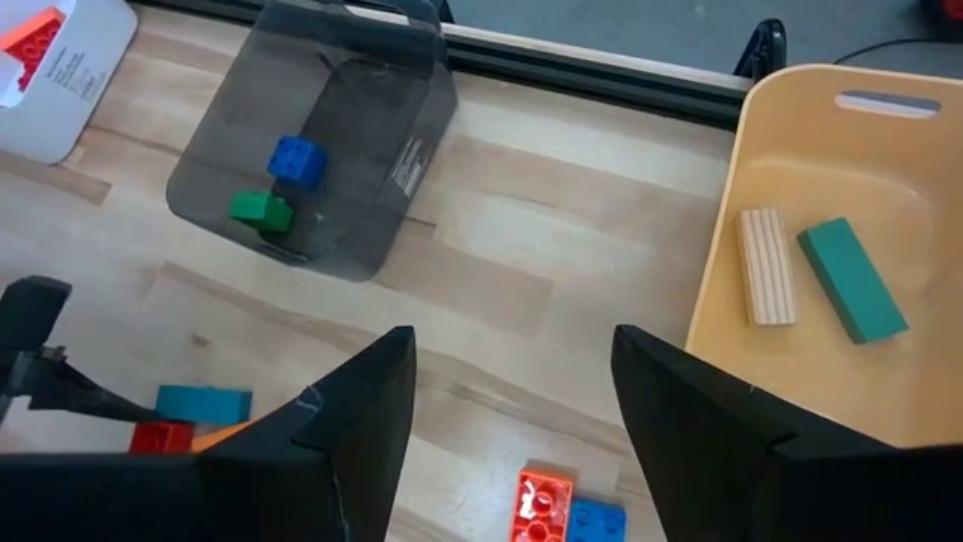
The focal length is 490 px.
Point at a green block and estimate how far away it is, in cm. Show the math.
Position in the image: (850, 280)
Opposite edges: (818, 225), (882, 337)
Size in the image = sqrt((882 - 818)^2 + (337 - 225)^2) = 129 px
Real size ≈ 7.2 cm
Distance from the camera = focal length * real size / size in the image = 490 * 7.2 / 129 = 27.3 cm
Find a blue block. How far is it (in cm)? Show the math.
Position in the image: (202, 405)
Opposite edges: (202, 423), (205, 387)
Size in the image = sqrt((205 - 202)^2 + (423 - 387)^2) = 36 px
Real size ≈ 2.6 cm
Distance from the camera = focal length * real size / size in the image = 490 * 2.6 / 36 = 35.4 cm
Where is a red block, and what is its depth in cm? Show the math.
Position in the image: (161, 437)
Opposite edges: (133, 437), (191, 437)
Size in the image = 191 - 133 = 58 px
Real size ≈ 4.1 cm
Distance from the camera = focal length * real size / size in the image = 490 * 4.1 / 58 = 34.6 cm
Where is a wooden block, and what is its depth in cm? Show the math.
Position in the image: (763, 247)
Opposite edges: (759, 210), (773, 323)
Size in the image = sqrt((773 - 759)^2 + (323 - 210)^2) = 114 px
Real size ≈ 7.1 cm
Distance from the camera = focal length * real size / size in the image = 490 * 7.1 / 114 = 30.5 cm
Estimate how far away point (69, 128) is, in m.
0.461
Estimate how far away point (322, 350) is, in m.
0.363
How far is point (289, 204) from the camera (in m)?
0.399
